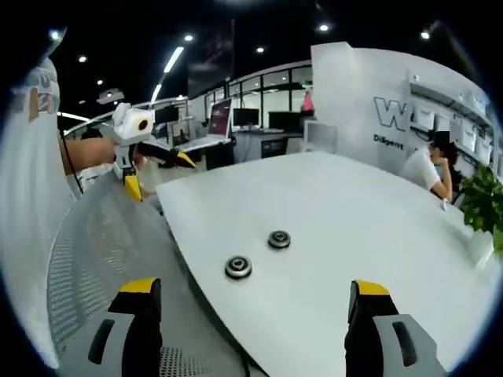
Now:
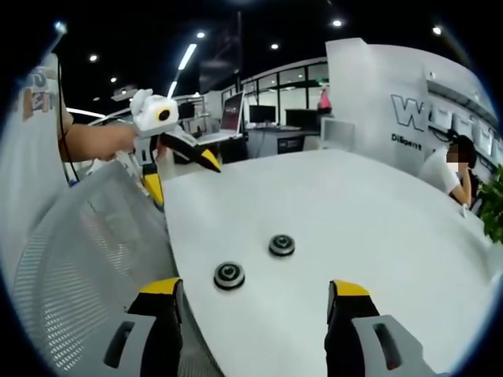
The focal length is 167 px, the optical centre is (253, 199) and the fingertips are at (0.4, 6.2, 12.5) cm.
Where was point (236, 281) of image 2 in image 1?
[244, 272]
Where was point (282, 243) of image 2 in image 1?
[279, 238]
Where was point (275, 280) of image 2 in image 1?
[278, 270]
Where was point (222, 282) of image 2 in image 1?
[233, 272]
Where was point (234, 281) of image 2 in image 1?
[243, 272]
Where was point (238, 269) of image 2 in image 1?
[246, 261]
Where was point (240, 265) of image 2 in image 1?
[247, 258]
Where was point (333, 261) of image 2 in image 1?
[329, 255]
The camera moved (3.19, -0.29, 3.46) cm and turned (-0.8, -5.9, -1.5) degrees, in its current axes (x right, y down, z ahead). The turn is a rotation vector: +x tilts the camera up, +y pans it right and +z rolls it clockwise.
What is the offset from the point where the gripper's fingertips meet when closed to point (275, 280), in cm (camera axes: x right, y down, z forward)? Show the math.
Same point in image 1: (278, 270)
Lens distortion: small
With the camera's turn undone = (278, 270) rotated by (0.8, 5.9, 1.5) degrees = (294, 270)
Disparity in x = 294 − 275 = 19 px
Pixels from centre = 294 − 253 = 41 px
Depth = (focal length × move right − pixels from centre × move ahead) ÷ disparity = (167 × 3.19 − 41 × 3.46) ÷ 19 = (532.73 − 141.86) ÷ 19 = 390.87 ÷ 19 = 20.6 cm
Right of the camera ≈ 3.0 cm
Down from the camera ≈ 11.0 cm
Offset = (right, down, depth) − fingertips = (3.0, 11.0, 20.6) − (0.4, 6.2, 12.5) = (2.6, 4.8, 8.1) cm
Between the fingers? no
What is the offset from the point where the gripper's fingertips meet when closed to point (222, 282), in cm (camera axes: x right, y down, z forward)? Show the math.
Same point in image 1: (233, 272)
Lens distortion: too large to triangulate
Depth by eye ≈ 19.6 cm
Right of the camera ≈ -4.0 cm
Down from the camera ≈ 10.8 cm
Offset = (right, down, depth) − fingertips = (-4.0, 10.8, 19.6) − (0.4, 6.2, 12.5) = (-4.4, 4.6, 7.1) cm
Between the fingers? no
